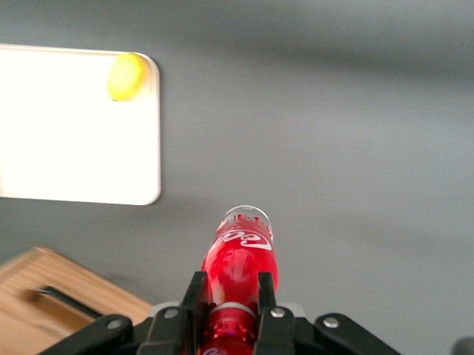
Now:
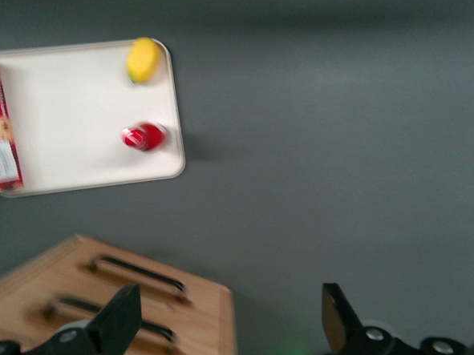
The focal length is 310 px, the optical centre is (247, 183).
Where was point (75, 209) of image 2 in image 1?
[40, 221]
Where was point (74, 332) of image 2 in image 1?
on the gripper
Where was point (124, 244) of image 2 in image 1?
[87, 264]
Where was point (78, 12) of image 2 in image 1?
[62, 9]
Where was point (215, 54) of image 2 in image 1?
[209, 79]
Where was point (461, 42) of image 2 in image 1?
out of view
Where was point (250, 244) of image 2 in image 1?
hidden
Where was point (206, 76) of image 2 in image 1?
[196, 102]
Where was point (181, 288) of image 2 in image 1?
hidden
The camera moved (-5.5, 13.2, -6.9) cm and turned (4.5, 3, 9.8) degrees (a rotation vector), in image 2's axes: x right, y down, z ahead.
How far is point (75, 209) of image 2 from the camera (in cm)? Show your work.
In image 1: (40, 221)
Lens distortion: small
With the camera's turn undone = (40, 221) rotated by (-4.5, -3, -9.8) degrees = (24, 286)
Parallax in y = 286 - 209 = 77 px
Pixels from centre = 286 - 183 = 103 px
Depth = (focal length * move down - pixels from centre * move ahead) / parallax = (310 * 13.2 - 103 * (-6.9)) / 77 = (4092 - (-710.7)) / 77 = 4802.7 / 77 = 62.4 cm
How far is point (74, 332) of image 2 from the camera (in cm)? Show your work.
In image 1: it moves with the camera, so can't triangulate
Estimated depth ≈ 10.3 cm
